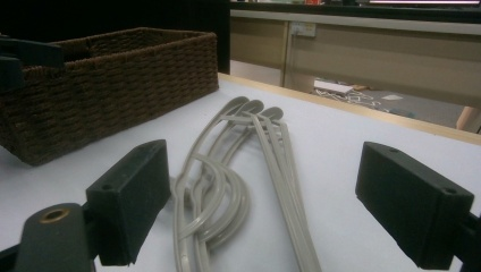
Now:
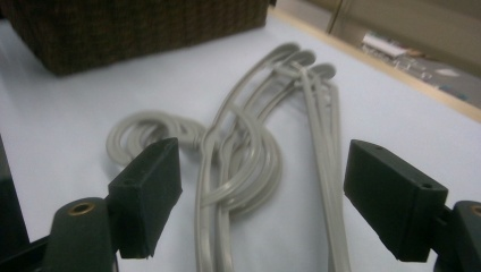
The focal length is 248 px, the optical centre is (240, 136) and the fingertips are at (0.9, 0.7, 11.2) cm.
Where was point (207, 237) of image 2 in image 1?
[187, 264]
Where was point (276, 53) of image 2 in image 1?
[228, 107]
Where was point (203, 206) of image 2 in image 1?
[181, 239]
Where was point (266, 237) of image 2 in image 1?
[243, 261]
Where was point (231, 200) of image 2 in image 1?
[206, 231]
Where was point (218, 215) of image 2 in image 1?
[195, 245]
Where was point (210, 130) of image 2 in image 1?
[179, 178]
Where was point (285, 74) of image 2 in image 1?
[239, 122]
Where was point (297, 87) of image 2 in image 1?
[252, 130]
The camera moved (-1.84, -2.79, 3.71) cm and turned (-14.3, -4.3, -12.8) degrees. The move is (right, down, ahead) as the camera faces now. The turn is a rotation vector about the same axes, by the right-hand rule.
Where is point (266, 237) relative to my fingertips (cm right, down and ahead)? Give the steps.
In image 1: (243, 261)
Lens distortion: small
Without the rotation = (243, 261) rotated by (14.3, 4.3, 12.8) degrees = (242, 191)
Parallax in y = 191 - 237 = -46 px
Pixels from centre = 191 - 136 = 55 px
Depth = (focal length × move down - pixels from centre × move ahead) / parallax = (248 × (-2.79) - 55 × 3.71) / (-46) = (-691.92 - 204.05) / (-46) = -895.97 / (-46) = 19.5 cm
Right of the camera = (x - centre x) × depth / focal length = (266 - 240) × 19.5 / 248 = 2.0 cm
Down from the camera = (y - centre y) × depth / focal length = (237 - 136) × 19.5 / 248 = 7.9 cm
From the fingertips = (right, down, depth) - fingertips = (2.0, 7.9, 19.5) - (0.9, 0.7, 11.2) = (1.1, 7.2, 8.3) cm
Between the fingers? no
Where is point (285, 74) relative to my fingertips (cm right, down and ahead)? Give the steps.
In image 1: (239, 122)
Lens distortion: small
Without the rotation = (239, 122) rotated by (14.3, 4.3, 12.8) degrees = (268, 60)
Parallax in x = 268 - 285 = -17 px
Pixels from centre = 268 - 240 = 28 px
Depth = (focal length × move right - pixels from centre × move ahead) / parallax = (248 × (-1.84) - 28 × 3.71) / (-17) = (-456.32 - 103.88) / (-17) = -560.2 / (-17) = 33.0 cm
Right of the camera = (x - centre x) × depth / focal length = (285 - 240) × 33.0 / 248 = 6.0 cm
Down from the camera = (y - centre y) × depth / focal length = (74 - 136) × 33.0 / 248 = -8.2 cm
From the fingertips = (right, down, depth) - fingertips = (6.0, -8.2, 33.0) - (0.9, 0.7, 11.2) = (5.1, -8.9, 21.8) cm
Between the fingers? no
